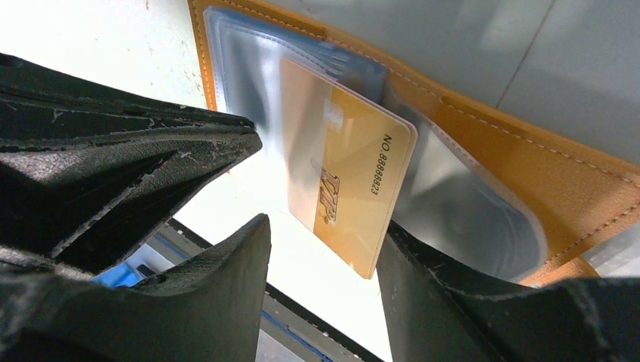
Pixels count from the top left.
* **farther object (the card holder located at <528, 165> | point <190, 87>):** point <190, 87>
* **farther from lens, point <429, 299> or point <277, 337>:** point <277, 337>
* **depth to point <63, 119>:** 8.6 centimeters
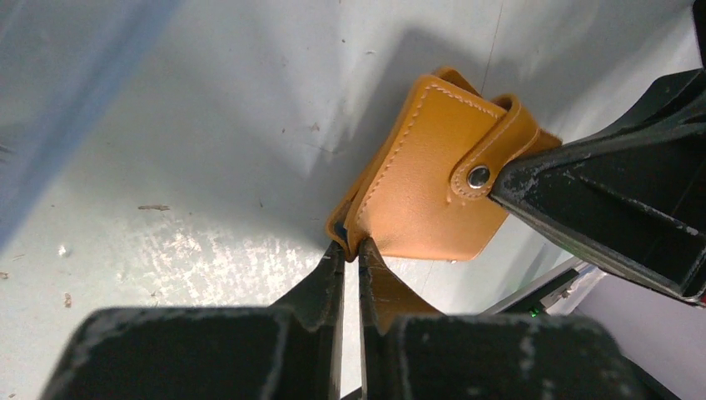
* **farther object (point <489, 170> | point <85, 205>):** point <489, 170>
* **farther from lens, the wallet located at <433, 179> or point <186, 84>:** the wallet located at <433, 179>
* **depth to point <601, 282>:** 63.8 centimeters
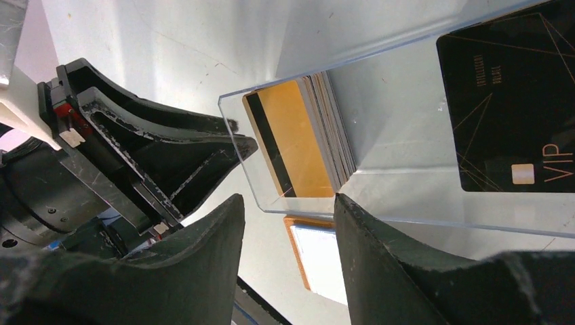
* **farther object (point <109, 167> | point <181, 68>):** point <181, 68>
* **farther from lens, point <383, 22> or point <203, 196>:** point <203, 196>
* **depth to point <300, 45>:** 21.8 centimeters
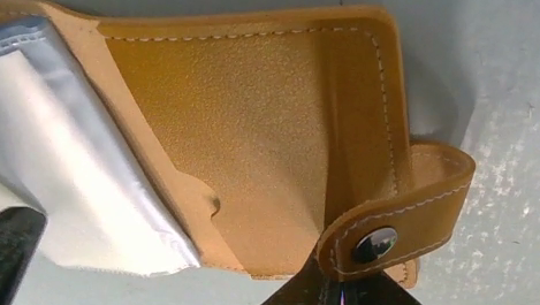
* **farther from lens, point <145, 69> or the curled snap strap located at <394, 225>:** point <145, 69>
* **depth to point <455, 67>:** 9.7 centimeters
